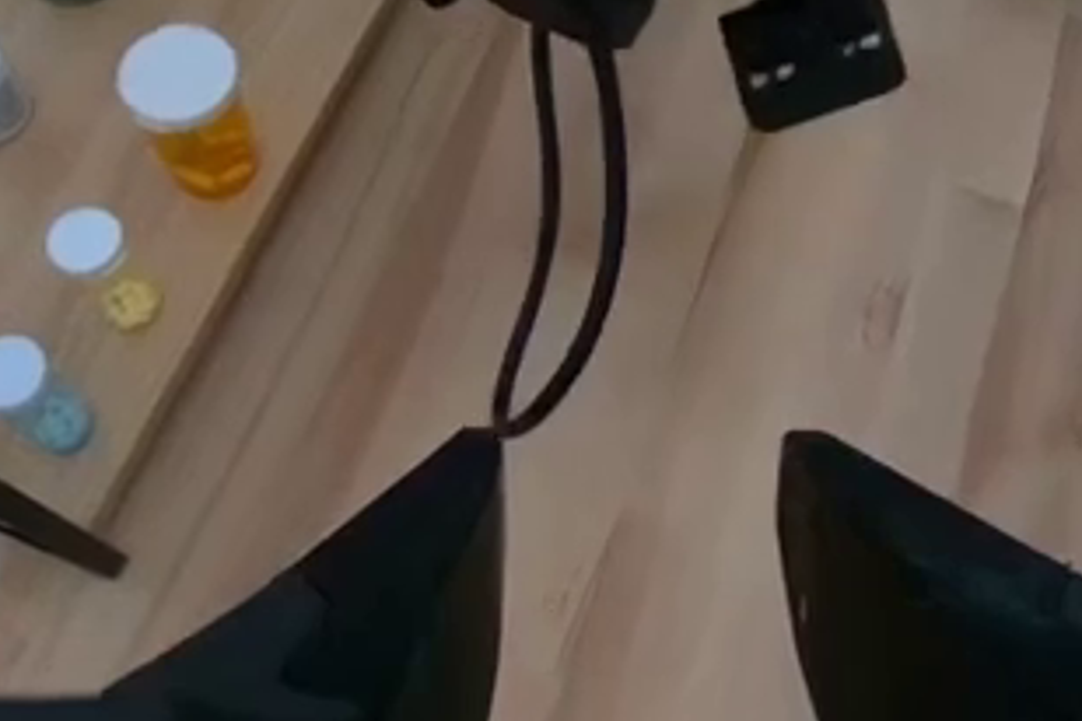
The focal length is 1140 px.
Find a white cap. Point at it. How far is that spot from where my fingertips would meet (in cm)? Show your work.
Where the fingertips would meet: pixel (662, 497), depth ~ 11.0 cm
White cap: pixel (180, 61), depth ~ 43.5 cm
Forward = object depth - fingertip depth = 43.5 - 11.0 = 32.5 cm
Right of the fingertips ~ -15.5 cm
Down from the fingertips ~ -11.0 cm
Total distance = sqrt(forward**2 + right**2 + down**2) = sqrt(32.5**2 + (-15.5)**2 + (-11.0)**2) = 37.6 cm
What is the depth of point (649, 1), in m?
0.32
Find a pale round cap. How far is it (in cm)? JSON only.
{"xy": [8, 372], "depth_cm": 38.4}
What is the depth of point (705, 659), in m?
0.46
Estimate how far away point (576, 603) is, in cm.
46.5
